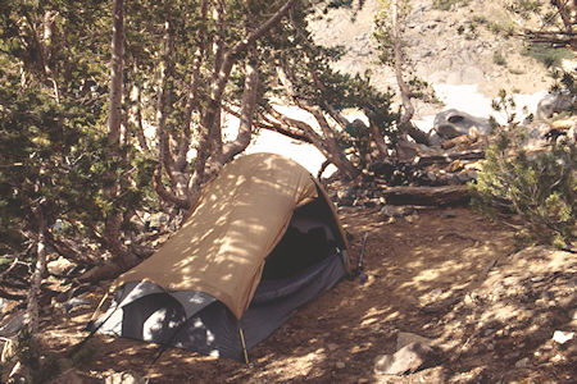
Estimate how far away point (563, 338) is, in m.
4.139
